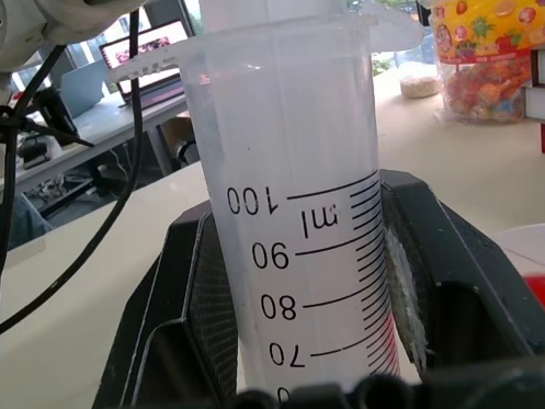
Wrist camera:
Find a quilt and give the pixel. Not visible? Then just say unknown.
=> unknown
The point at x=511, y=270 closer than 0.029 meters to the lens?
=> No.
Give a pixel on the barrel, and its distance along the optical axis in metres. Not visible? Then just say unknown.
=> x=298, y=250, 0.073 meters
